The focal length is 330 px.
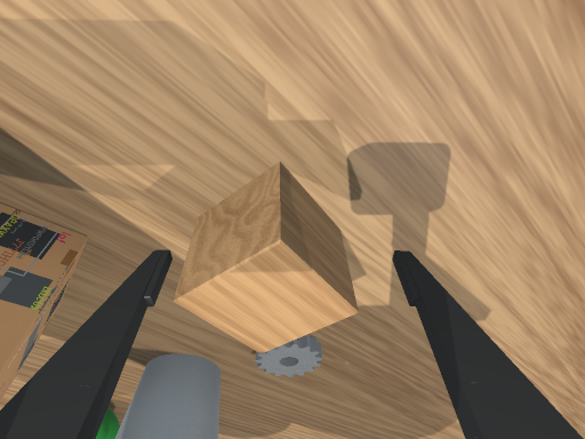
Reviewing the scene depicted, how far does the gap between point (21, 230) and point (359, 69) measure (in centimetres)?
14.5

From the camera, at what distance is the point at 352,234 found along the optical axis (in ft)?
0.504

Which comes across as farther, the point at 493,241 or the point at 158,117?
the point at 493,241

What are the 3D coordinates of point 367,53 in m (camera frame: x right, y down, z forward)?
(0.024, -0.053, 0.103)

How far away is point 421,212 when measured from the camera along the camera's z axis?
5.74 inches

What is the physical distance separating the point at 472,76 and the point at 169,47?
0.324 ft

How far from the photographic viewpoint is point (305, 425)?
311 mm

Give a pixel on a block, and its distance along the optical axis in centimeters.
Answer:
(267, 264), 9.8 centimeters

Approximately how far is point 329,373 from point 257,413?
0.093m

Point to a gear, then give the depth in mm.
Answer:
(289, 365), 214 mm

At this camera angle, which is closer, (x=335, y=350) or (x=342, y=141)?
(x=342, y=141)

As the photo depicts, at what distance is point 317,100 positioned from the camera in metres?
0.112

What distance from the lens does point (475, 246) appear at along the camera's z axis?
0.161 metres

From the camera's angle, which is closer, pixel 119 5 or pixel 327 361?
pixel 119 5

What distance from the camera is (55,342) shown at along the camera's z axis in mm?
204

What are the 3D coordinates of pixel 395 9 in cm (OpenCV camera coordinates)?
(3.1, -6.2, 9.6)

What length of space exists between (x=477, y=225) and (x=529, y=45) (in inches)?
3.03

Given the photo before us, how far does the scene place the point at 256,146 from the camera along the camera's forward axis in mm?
123

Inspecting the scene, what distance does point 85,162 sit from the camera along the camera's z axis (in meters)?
0.125
